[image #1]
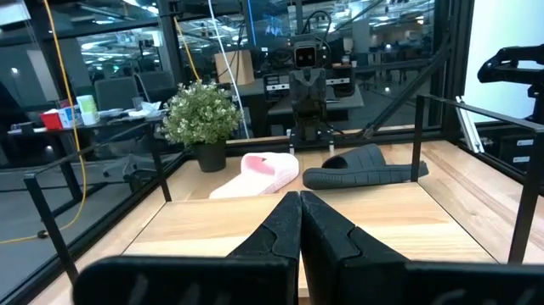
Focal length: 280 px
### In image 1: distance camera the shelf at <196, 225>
I'd say 0.38 m.

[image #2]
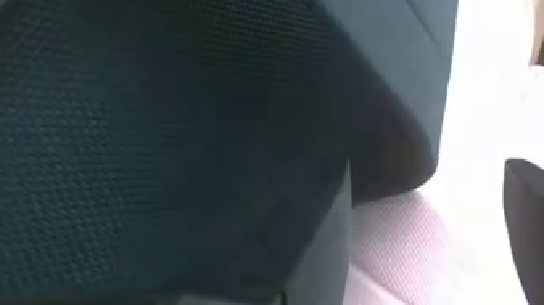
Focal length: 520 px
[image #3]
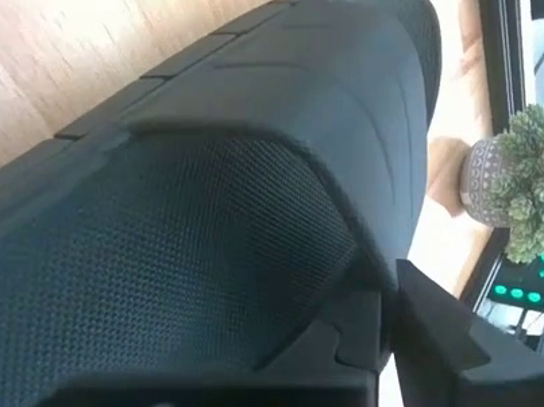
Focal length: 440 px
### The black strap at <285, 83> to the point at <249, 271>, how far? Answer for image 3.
I'd say 0.05 m.

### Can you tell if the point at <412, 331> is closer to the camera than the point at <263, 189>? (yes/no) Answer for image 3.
Yes.

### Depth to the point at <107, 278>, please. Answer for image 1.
0.03 m.

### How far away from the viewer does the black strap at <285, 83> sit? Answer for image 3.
I'd say 0.10 m.

